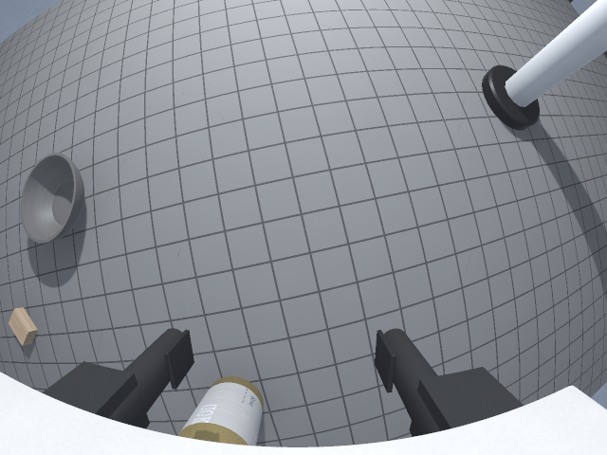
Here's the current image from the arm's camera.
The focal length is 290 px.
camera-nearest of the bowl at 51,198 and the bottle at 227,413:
bottle
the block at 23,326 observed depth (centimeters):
21.3
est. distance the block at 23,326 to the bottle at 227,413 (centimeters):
27.9
